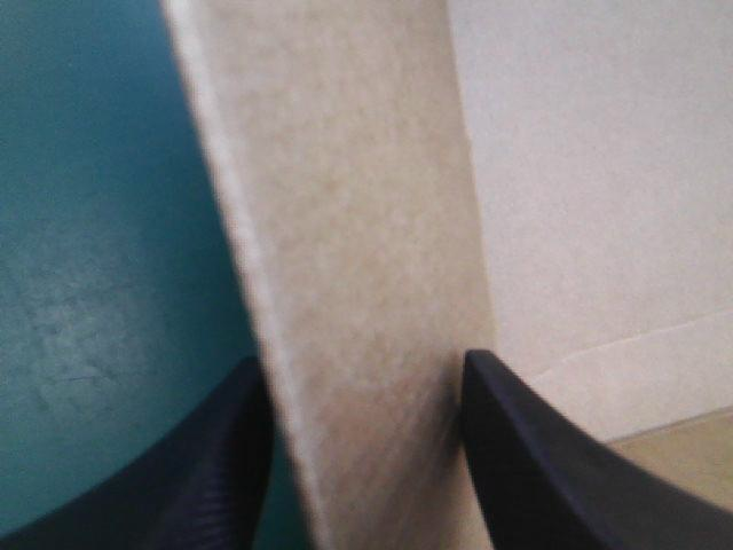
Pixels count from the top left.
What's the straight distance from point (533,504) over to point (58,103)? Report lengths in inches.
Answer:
Roughly 6.2 inches.
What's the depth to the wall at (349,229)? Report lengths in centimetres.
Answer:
9.0 centimetres or so.
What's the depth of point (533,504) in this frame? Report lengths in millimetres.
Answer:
It's 77 millimetres away.
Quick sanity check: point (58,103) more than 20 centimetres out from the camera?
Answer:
no
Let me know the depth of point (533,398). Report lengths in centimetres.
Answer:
The depth is 9.5 centimetres.
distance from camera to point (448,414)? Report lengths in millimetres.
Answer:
The camera is 124 millimetres from point (448,414).
